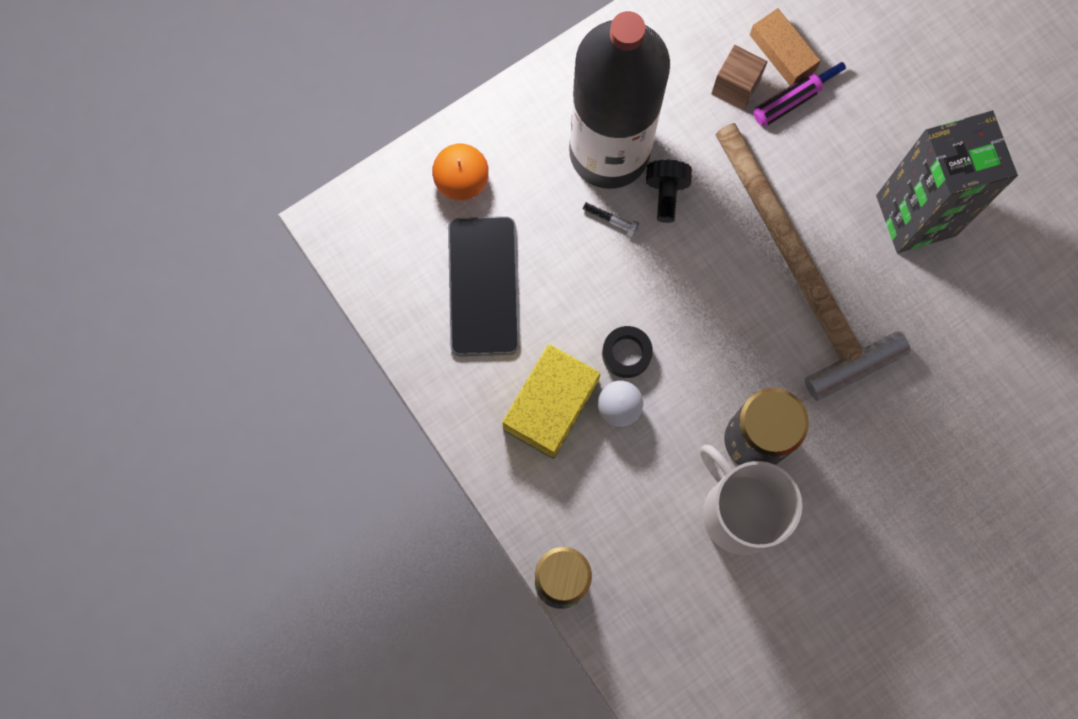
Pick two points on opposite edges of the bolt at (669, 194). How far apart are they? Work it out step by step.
Real size ≈ 6.5 cm
Endpoints: (669, 159), (669, 222)
Size in pixels = 222 - 159 = 63 px
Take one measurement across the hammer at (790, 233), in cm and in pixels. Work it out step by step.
Real size ≈ 30.3 cm
Endpoints: (735, 123), (863, 377)
Size in pixels = √((863 - 735)² + (377 - 123)²) = 284 px
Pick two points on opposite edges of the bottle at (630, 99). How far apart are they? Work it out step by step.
Real size ≈ 8.4 cm
Endpoints: (573, 96), (662, 102)
Size in pixels = √((662 - 573)² + (102 - 96)²) = 89 px
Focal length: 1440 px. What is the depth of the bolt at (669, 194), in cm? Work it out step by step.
Depth = focal length × real size / size in pixels = 1440 × 6.5 / 63 = 148.6 cm
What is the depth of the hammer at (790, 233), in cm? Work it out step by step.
Depth = focal length × real size / size in pixels = 1440 × 30.3 / 284 = 153.6 cm
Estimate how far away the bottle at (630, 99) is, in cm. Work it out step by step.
Depth = focal length × real size / size in pixels = 1440 × 8.4 / 89 = 135.9 cm
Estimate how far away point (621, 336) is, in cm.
149.0
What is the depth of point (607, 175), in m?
1.499
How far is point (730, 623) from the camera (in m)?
1.450
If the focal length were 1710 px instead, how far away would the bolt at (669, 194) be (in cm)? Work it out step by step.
Depth = focal length × real size / size in pixels = 1710 × 6.5 / 63 = 176.4 cm
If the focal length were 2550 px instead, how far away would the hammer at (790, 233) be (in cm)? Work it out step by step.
Depth = focal length × real size / size in pixels = 2550 × 30.3 / 284 = 272.1 cm
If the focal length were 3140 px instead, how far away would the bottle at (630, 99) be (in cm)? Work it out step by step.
Depth = focal length × real size / size in pixels = 3140 × 8.4 / 89 = 296.4 cm
